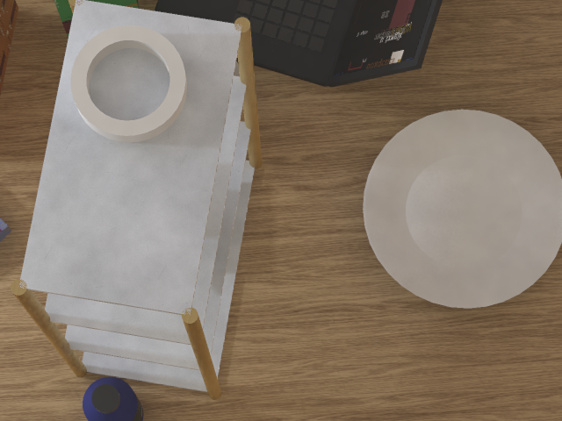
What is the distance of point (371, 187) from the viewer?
2.40m

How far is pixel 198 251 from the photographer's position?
1.87 meters

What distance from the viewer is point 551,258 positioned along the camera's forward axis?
7.789 feet

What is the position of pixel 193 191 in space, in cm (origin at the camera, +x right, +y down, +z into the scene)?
(-7.9, -1.7, 187.8)

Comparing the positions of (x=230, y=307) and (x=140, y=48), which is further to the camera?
(x=230, y=307)

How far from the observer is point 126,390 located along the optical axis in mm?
2255

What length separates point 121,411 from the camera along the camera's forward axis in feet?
7.36

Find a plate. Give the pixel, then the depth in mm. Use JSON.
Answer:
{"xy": [464, 209], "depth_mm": 2408}

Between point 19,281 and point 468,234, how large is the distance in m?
0.70

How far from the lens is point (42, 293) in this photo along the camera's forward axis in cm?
239.6

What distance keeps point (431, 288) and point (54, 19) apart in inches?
21.82

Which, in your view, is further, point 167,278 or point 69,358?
point 69,358

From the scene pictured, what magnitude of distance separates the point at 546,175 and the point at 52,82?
0.59 meters

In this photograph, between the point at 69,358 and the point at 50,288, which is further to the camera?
the point at 69,358

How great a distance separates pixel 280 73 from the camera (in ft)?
8.03

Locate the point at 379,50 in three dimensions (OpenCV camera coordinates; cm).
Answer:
(11.2, -18.1, 234.3)

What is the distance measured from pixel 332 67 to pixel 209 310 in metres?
0.39

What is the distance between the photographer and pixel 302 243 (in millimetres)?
2406
